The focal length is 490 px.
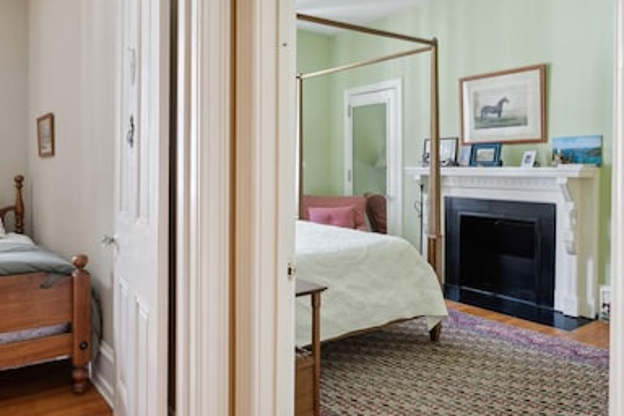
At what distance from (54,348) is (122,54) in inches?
60.1

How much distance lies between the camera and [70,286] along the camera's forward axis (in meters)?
2.43

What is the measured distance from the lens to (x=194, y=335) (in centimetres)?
140

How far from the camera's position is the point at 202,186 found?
1354mm

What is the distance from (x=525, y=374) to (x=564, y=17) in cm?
277

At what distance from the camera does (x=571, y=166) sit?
13.3 feet

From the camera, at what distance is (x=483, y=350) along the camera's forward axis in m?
3.35

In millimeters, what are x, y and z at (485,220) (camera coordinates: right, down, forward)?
(1548, 91, 4900)

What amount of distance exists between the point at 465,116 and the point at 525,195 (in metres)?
0.90

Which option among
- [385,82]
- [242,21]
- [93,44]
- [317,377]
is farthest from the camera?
[385,82]

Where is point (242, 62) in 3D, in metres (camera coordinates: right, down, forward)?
(-0.20, -0.41, 1.35)

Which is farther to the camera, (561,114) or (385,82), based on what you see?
(385,82)

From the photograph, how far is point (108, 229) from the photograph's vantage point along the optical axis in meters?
2.44

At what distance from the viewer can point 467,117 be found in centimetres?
480

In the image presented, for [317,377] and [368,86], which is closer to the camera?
[317,377]

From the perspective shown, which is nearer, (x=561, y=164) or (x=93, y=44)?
(x=93, y=44)

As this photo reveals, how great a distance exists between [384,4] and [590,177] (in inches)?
96.9

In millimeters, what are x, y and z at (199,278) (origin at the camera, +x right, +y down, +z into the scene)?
(-324, 198, 1381)

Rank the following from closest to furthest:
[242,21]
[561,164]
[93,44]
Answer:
[242,21] → [93,44] → [561,164]

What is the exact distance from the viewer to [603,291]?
4.09 m

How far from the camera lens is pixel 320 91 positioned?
20.3 ft

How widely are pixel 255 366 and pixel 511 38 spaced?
4052 millimetres

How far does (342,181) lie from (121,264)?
4446 millimetres
